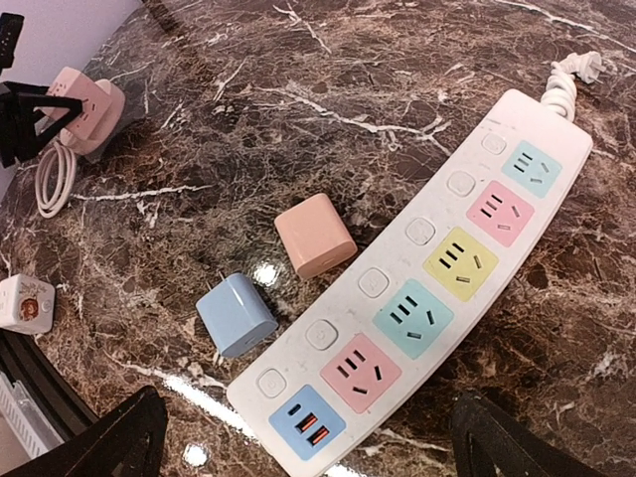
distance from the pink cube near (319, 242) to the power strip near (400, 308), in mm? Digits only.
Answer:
66
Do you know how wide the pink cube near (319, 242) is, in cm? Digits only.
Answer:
4.1
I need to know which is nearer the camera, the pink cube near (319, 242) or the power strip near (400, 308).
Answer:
power strip
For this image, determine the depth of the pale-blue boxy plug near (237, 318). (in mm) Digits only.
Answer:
213
